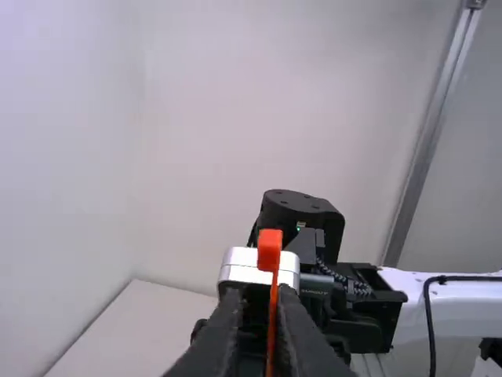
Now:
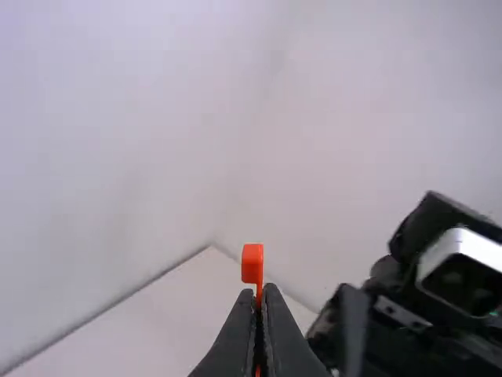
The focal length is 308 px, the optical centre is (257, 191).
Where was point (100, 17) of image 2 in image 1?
out of view
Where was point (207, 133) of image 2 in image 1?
[73, 176]
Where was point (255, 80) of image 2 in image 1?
[111, 106]
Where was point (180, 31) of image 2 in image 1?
out of view
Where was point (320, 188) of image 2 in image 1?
[216, 191]
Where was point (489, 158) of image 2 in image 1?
[345, 120]
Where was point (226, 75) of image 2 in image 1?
[70, 111]
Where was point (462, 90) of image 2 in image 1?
[306, 67]
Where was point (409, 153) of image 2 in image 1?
[282, 135]
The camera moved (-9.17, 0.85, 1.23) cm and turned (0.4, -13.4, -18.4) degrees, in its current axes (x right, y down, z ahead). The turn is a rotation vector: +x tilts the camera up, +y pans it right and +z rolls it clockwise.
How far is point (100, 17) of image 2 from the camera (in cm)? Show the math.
Same point in image 1: out of view, so can't triangulate
Estimated depth ≈ 37.8 cm
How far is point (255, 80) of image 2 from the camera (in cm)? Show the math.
Same point in image 1: (111, 106)
Lens distortion: small
Corrected for the turn = (111, 106) rotated by (-0.4, 13.4, 18.4) degrees = (221, 86)
Parallax in x = 221 − 255 = -34 px
Pixels from centre = 221 − 257 = -36 px
Depth = (focal length × move right − pixels from centre × move ahead) ÷ parallax = (308 × (-9.17) − (-36) × 1.23) ÷ (-34) = (-2824.36 − (-44.28)) ÷ (-34) = -2780.08 ÷ (-34) = 81.8 cm
